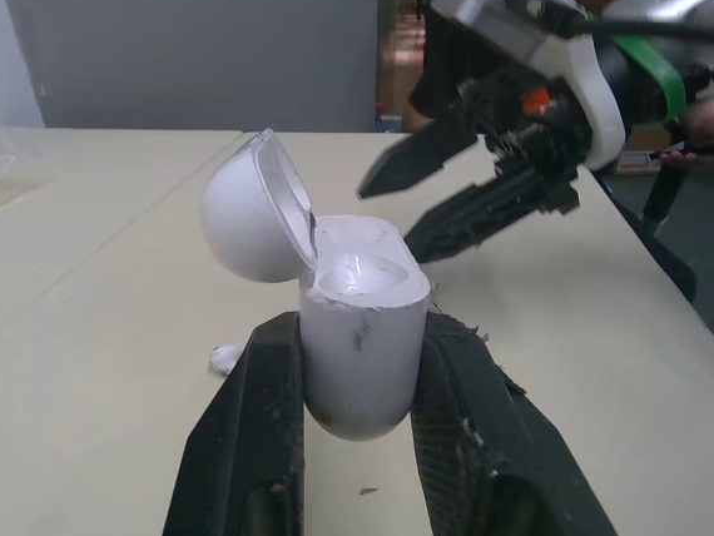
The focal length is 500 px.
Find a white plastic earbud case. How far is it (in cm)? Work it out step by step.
Pixel: (365, 289)
Endpoints: (246, 144), (408, 409)
Apparent size = √((408 − 246)² + (409 − 144)²) = 311 px
Actual size ≈ 5.0 cm
Depth = focal length × actual size ÷ apparent size = 500 × 5.0 ÷ 311 = 8.0 cm
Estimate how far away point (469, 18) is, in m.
0.20
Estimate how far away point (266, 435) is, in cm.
6.3
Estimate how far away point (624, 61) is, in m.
0.20
